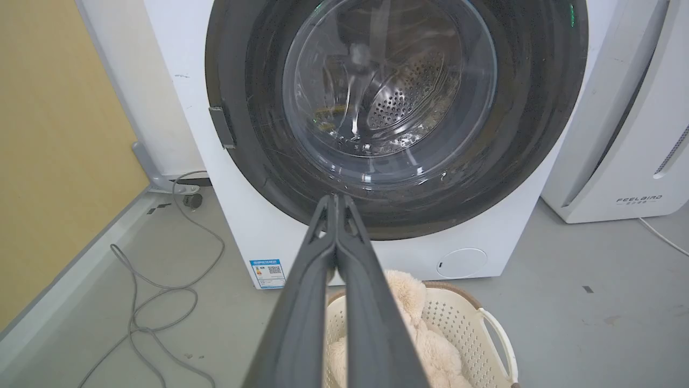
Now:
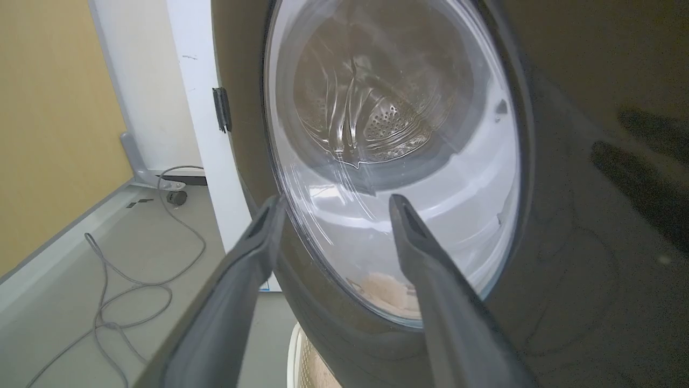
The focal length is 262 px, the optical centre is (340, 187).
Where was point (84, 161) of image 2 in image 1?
[101, 176]
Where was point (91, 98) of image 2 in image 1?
[99, 114]
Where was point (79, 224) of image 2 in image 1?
[104, 235]
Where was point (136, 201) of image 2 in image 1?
[156, 207]
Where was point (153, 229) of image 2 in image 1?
[173, 234]
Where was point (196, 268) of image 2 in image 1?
[217, 269]
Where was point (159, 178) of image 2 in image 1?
[174, 182]
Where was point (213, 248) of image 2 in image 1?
[230, 248]
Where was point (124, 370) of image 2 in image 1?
[161, 371]
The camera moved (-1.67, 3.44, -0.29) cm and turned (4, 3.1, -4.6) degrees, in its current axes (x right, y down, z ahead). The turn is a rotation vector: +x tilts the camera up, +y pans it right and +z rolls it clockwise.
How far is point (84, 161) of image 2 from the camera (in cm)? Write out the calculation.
Same point in image 1: (101, 176)
Lens distortion: too large to triangulate
Depth by eye ≈ 78.2 cm
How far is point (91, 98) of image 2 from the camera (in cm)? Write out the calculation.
Same point in image 1: (99, 114)
Lens distortion: too large to triangulate
Depth by eye ≈ 78.1 cm
